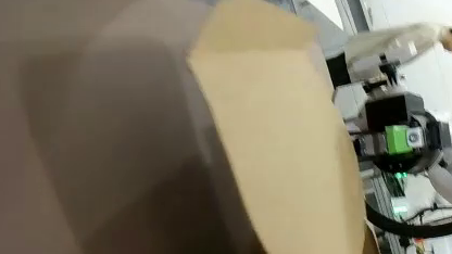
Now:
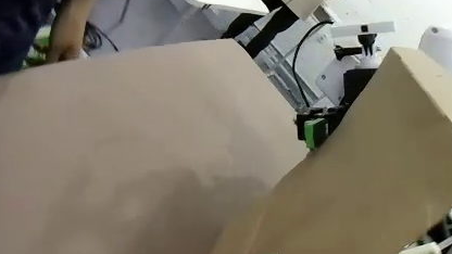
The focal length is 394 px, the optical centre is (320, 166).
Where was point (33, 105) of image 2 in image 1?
[162, 31]
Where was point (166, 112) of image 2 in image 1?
hidden
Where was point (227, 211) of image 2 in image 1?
hidden
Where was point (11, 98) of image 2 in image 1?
[143, 11]
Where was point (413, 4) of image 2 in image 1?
out of view
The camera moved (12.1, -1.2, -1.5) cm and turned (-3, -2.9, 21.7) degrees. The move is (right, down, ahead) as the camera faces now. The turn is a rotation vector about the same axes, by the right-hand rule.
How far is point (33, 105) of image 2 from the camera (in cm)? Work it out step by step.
In image 1: (162, 31)
Lens distortion: too large to triangulate
Depth ≈ 28.4 cm
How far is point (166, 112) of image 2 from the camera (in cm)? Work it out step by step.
In image 1: hidden, so can't triangulate
Depth ≈ 45.8 cm
